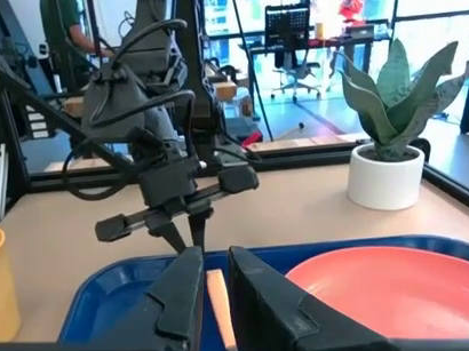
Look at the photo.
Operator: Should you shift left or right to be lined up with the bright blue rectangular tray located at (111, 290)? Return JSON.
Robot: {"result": "left"}
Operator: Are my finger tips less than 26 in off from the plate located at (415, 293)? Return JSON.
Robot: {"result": true}
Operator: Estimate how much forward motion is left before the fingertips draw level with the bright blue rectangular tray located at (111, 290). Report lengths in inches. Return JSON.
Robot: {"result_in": 10.6}
